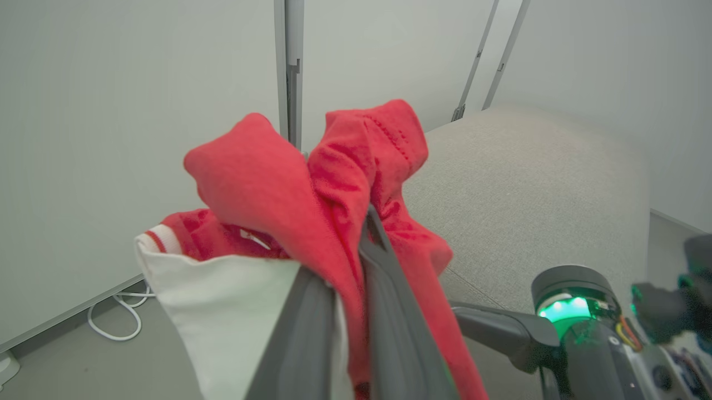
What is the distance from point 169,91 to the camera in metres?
0.493

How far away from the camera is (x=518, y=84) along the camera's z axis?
1277mm

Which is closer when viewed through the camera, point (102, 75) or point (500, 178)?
point (102, 75)

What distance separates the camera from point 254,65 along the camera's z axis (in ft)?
1.927

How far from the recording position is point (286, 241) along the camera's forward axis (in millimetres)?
74

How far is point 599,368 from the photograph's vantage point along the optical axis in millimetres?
105

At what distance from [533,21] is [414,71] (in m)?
0.606

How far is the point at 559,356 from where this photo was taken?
0.119 m

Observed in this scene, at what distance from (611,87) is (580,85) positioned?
0.345ft

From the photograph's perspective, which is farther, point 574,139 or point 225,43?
point 574,139

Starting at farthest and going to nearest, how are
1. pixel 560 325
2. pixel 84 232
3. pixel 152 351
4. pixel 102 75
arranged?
pixel 152 351
pixel 84 232
pixel 102 75
pixel 560 325

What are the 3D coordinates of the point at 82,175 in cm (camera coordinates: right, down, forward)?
(-47.8, -2.8, 45.1)

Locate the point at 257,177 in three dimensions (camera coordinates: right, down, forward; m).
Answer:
(-0.030, -0.004, 0.083)

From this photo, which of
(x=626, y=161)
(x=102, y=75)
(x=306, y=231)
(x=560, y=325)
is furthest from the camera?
(x=626, y=161)

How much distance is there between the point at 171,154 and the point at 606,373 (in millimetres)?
670

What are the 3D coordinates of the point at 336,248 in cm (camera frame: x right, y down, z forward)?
(-0.5, 1.5, 7.5)

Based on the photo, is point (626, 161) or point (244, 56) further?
point (626, 161)

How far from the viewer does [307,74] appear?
0.701 meters

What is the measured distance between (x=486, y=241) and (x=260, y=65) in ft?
1.892

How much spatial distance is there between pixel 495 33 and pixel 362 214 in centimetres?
154.7

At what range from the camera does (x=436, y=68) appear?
44.49 inches

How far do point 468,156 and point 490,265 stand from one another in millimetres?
305

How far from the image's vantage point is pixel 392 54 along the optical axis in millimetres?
897
